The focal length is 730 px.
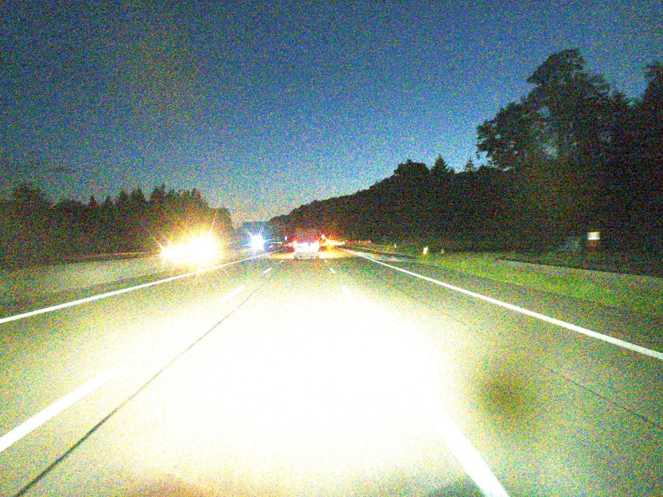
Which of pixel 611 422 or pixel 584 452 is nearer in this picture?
pixel 584 452

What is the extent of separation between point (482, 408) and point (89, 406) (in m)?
3.79

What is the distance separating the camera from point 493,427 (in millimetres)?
6344

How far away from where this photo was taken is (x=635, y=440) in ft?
19.7

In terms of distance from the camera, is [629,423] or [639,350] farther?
[639,350]

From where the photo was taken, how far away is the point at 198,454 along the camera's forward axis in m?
5.52

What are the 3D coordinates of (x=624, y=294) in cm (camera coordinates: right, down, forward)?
(757, 113, 1897)

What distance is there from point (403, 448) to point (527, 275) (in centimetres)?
2264

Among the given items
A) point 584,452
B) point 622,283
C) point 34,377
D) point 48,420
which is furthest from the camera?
point 622,283

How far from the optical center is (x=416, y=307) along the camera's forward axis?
720 inches

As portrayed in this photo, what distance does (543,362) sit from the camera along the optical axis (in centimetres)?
984

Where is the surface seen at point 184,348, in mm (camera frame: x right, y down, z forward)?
(-2175, 1419, 10736)

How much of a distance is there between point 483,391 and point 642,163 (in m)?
73.2

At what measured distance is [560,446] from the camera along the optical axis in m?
5.78

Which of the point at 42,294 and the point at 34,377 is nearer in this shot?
the point at 34,377

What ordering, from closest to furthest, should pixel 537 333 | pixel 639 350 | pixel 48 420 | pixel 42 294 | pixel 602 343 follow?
pixel 48 420, pixel 639 350, pixel 602 343, pixel 537 333, pixel 42 294

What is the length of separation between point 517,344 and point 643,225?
156ft

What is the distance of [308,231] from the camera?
56669 mm

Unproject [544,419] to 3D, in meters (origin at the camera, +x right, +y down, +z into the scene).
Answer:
(1.92, 1.47, 6.63)

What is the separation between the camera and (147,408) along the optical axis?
689 centimetres

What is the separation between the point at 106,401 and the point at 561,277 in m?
20.7

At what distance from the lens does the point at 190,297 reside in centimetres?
2098

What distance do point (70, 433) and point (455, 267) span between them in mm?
35742
